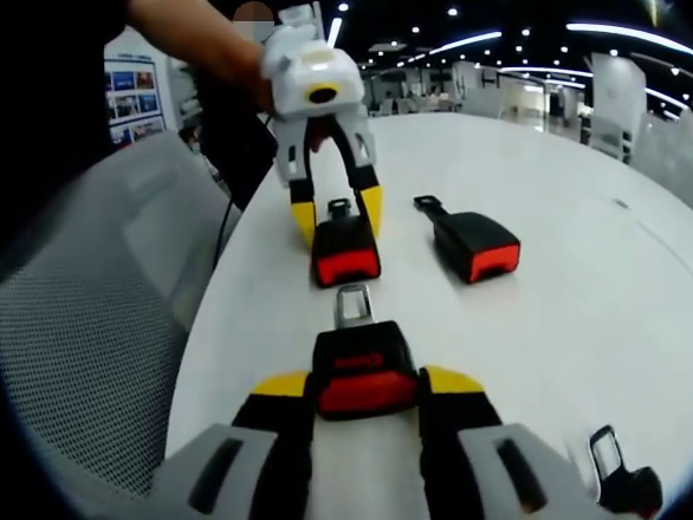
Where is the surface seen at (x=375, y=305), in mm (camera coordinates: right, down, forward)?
(20, 31, 170)

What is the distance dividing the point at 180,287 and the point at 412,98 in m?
6.162

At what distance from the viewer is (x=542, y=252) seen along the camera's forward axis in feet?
0.583

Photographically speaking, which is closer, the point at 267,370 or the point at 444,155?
the point at 267,370

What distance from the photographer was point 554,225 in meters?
0.208

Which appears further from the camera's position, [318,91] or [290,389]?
[318,91]

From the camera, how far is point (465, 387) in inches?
3.23

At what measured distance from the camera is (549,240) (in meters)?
0.188

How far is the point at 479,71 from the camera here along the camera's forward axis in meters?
4.025

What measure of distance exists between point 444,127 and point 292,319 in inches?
37.87

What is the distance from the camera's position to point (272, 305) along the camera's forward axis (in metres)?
0.186

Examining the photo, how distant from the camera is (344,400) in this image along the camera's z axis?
99mm

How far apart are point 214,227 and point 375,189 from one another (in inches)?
8.96

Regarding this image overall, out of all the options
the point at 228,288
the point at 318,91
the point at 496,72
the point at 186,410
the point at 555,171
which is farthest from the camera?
the point at 496,72

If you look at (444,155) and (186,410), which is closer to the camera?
(186,410)

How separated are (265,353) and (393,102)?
6127 mm

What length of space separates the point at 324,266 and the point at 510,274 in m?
0.145

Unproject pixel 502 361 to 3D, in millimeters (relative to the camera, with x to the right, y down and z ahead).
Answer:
(88, 58, 114)

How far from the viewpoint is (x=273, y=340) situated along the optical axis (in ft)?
0.518

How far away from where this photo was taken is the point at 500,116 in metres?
1.051

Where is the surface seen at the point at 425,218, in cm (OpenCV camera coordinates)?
(8.4, -4.5, 25.6)

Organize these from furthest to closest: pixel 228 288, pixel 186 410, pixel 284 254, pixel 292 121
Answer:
pixel 284 254, pixel 228 288, pixel 292 121, pixel 186 410

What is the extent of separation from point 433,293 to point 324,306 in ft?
0.257
